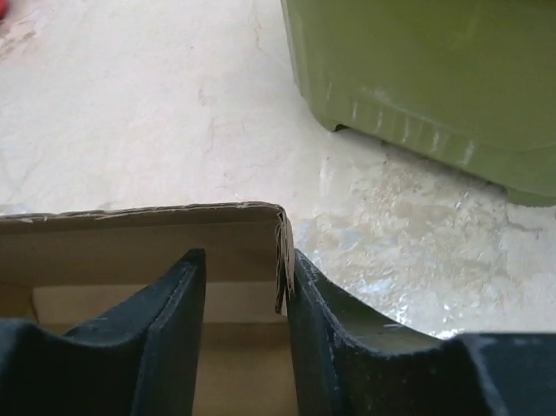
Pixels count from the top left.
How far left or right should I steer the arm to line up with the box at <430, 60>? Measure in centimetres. 9.2 centimetres right
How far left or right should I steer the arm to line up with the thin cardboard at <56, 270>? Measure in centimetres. 10.4 centimetres left
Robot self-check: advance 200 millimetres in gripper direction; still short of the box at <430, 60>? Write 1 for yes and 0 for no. 0
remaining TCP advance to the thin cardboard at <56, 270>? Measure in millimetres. 30 millimetres
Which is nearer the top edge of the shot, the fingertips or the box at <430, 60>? the box at <430, 60>
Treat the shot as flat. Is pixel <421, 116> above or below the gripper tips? above
